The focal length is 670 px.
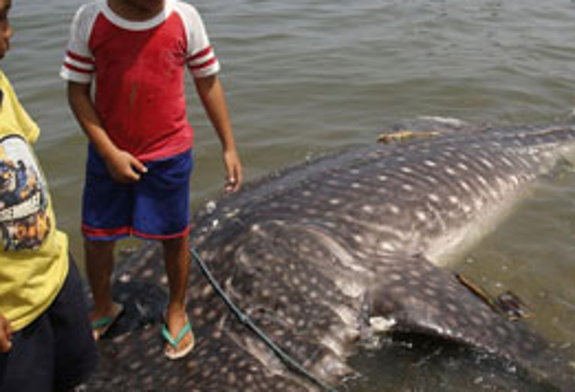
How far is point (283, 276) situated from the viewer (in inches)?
147

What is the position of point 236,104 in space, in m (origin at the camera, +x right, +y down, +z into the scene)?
(-0.59, -1.06, 7.82)

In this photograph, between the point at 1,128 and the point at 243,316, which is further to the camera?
the point at 243,316

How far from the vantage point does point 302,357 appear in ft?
11.2

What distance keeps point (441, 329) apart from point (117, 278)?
190 cm

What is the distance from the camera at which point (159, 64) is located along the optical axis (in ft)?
10.1

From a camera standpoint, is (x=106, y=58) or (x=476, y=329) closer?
(x=106, y=58)

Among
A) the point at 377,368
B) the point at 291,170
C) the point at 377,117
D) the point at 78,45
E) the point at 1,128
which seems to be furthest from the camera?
the point at 377,117

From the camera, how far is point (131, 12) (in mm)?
2977

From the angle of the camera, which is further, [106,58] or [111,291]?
[111,291]

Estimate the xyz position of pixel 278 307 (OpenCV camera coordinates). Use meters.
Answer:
(-0.05, 0.61, 3.62)

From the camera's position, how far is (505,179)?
5.60 meters

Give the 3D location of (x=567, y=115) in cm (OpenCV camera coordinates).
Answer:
(315, -90, 760)

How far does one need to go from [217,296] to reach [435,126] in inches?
158

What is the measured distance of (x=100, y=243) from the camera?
11.0 feet

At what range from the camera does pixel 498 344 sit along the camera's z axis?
3.50 metres

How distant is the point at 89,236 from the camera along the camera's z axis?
333 cm

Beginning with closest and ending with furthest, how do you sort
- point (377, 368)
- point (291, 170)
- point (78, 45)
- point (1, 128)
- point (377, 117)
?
point (1, 128)
point (78, 45)
point (377, 368)
point (291, 170)
point (377, 117)

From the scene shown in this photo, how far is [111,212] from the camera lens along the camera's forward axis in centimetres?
328

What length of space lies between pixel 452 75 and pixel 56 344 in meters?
7.43

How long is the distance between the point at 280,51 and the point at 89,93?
705 centimetres

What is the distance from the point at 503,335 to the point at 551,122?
4.51 metres

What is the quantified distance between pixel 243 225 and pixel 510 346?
1.65 m
